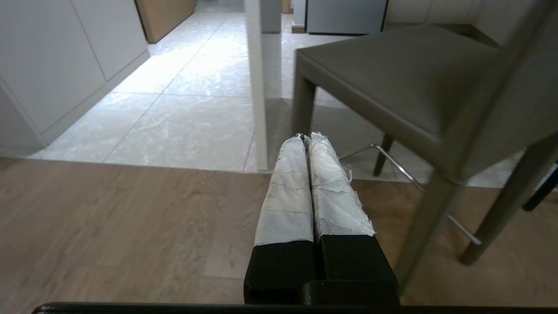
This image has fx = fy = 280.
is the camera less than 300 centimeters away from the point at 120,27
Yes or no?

Yes.

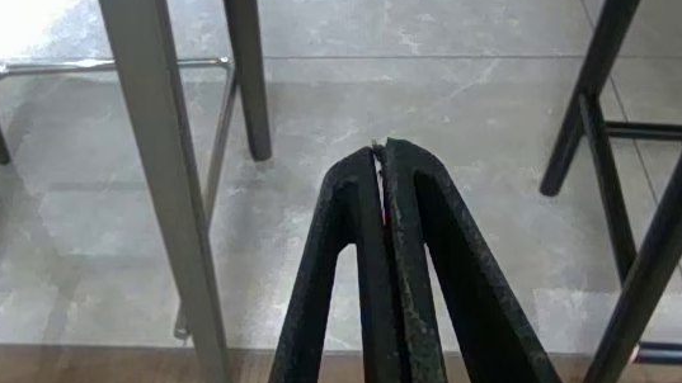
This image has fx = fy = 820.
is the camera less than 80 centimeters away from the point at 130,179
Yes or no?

No.

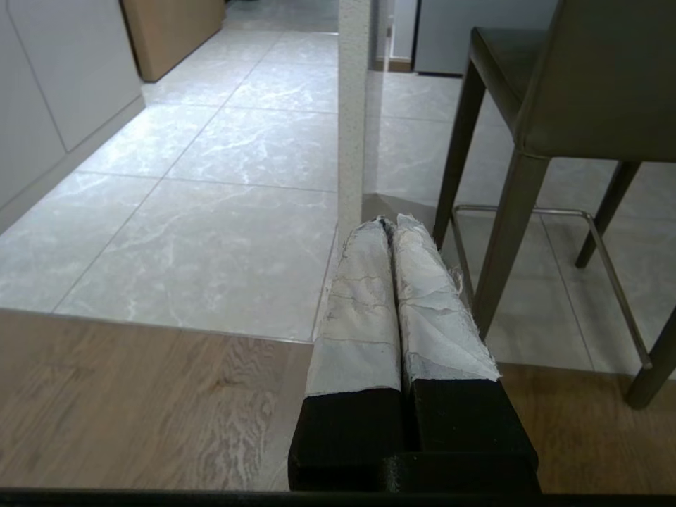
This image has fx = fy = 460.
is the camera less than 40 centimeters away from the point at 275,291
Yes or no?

No.

